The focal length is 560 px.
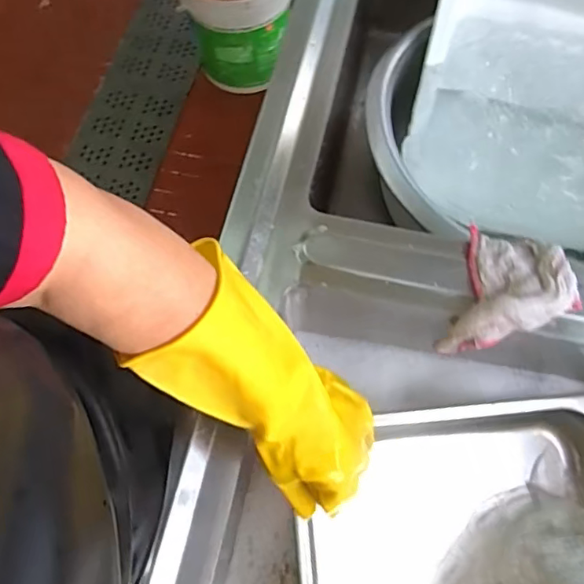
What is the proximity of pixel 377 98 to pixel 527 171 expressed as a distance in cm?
20.2

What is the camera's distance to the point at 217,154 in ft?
4.896

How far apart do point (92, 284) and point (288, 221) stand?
0.956 feet

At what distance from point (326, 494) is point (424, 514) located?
0.230 m

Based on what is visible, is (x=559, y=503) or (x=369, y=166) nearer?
(x=559, y=503)

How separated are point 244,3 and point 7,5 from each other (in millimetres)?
1005

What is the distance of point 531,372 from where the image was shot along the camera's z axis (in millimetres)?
620

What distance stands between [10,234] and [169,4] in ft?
5.565

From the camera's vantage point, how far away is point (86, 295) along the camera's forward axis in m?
0.280

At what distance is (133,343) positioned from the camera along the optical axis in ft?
1.041

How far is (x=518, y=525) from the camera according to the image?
620mm

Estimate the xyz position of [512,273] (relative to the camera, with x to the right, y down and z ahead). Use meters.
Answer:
(0.196, -0.018, 0.499)

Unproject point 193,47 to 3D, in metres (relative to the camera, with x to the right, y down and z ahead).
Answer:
(-0.298, -0.742, 1.643)

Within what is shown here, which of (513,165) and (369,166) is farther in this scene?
(369,166)

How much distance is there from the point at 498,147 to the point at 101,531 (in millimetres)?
592

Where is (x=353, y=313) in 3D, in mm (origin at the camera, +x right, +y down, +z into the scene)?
(57, 18, 531)

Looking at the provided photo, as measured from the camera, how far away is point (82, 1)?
1784 millimetres

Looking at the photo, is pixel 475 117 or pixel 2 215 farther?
pixel 475 117

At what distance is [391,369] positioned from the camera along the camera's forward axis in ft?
2.107

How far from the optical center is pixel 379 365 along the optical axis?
2.110 feet

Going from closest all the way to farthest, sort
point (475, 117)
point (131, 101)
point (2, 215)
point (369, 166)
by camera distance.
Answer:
point (2, 215)
point (475, 117)
point (369, 166)
point (131, 101)

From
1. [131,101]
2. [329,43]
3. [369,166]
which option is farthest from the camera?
[131,101]

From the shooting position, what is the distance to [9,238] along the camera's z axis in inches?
9.06
